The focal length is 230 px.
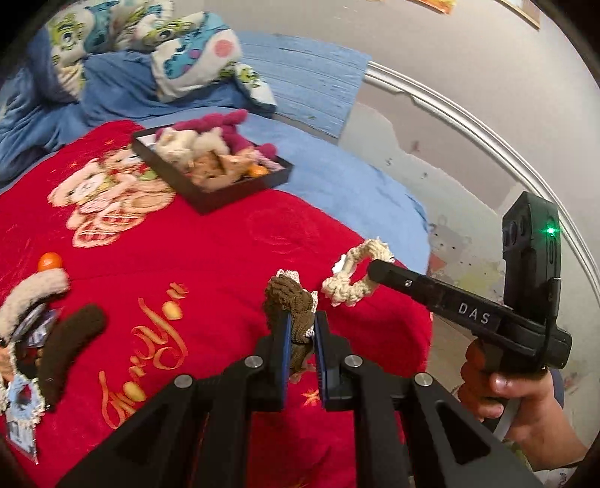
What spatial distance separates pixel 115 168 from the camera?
0.316 m

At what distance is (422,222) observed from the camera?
53.5cm

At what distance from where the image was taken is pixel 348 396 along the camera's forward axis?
6.7cm

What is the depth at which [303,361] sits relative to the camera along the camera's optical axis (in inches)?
4.63

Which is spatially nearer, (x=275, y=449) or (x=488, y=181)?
(x=275, y=449)

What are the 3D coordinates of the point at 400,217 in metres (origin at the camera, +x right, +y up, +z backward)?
(0.231, 0.089, -0.493)

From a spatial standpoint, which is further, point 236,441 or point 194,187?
point 194,187

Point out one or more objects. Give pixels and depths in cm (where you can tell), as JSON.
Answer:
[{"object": "orange", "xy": [49, 262]}, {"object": "brown knitted ring", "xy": [290, 299]}, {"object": "red blanket", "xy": [210, 263], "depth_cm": 25.2}]

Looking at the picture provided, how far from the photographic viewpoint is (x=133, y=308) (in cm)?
18.2

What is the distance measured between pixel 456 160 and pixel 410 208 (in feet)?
1.285

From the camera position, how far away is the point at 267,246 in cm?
29.8

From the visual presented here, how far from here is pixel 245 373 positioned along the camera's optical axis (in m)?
0.071

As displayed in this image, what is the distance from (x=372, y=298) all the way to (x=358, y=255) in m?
0.118

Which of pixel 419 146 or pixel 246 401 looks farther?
pixel 419 146

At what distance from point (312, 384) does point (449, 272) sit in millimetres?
986

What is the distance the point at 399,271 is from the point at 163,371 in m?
0.214

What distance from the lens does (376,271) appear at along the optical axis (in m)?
0.183

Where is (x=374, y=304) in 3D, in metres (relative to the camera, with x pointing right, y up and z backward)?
(0.098, -0.063, -0.289)
